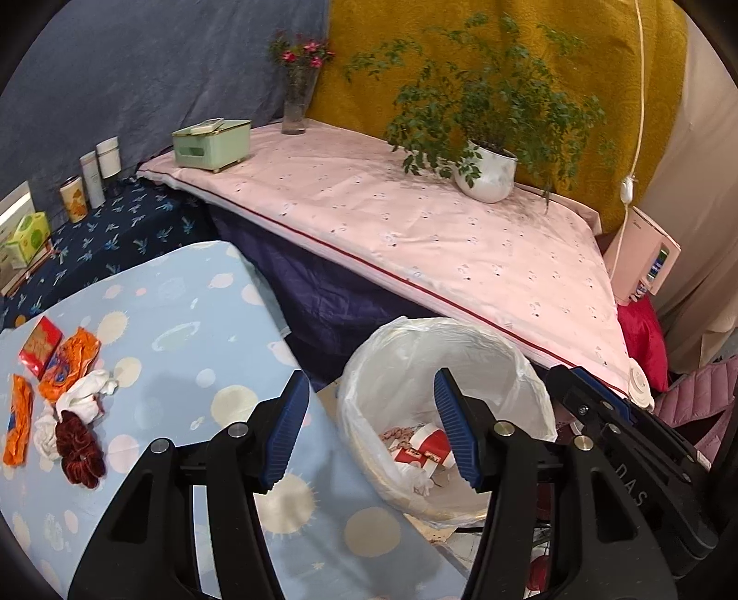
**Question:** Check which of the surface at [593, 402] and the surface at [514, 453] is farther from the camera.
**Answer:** The surface at [593, 402] is more distant.

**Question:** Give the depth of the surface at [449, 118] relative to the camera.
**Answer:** Maybe 54.1 cm.

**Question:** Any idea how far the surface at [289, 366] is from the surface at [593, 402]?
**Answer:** 28.2 cm or so.

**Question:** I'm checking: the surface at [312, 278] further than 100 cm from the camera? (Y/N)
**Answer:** N.

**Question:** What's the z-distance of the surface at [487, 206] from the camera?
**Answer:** Close to 63.6 cm.

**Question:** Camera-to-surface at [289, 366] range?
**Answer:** That's 29.9 cm.

